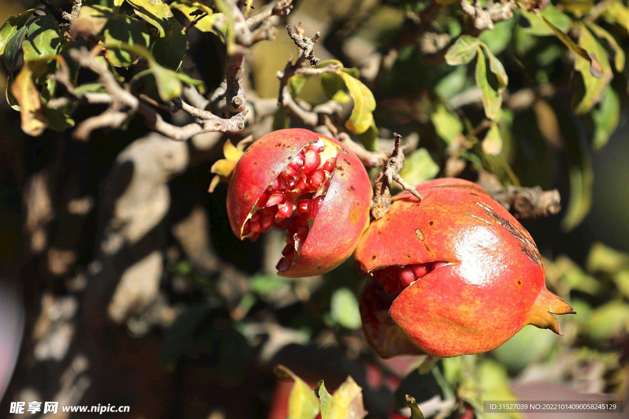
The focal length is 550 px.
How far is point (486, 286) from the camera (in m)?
0.248
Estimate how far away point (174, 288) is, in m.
0.510
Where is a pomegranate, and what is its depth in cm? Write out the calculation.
Pixel: (451, 275)
Opposite edges: (357, 263), (572, 309)
Size in the image = √((572 − 357)² + (309 − 263)²) = 220 px
Physical size ≈ 10.3 cm
Distance from the camera = focal length × physical size ÷ size in the image = 550 × 10.3 ÷ 220 = 25.8 cm
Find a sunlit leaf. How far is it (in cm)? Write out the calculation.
Pixel: (584, 77)
Opposite edges: (585, 112), (591, 33)
Size in the image = √((591 − 585)² + (112 − 33)²) = 79 px
Physical size ≈ 5.0 cm
Distance from the camera = focal length × physical size ÷ size in the image = 550 × 5.0 ÷ 79 = 34.8 cm
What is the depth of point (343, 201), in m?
0.263
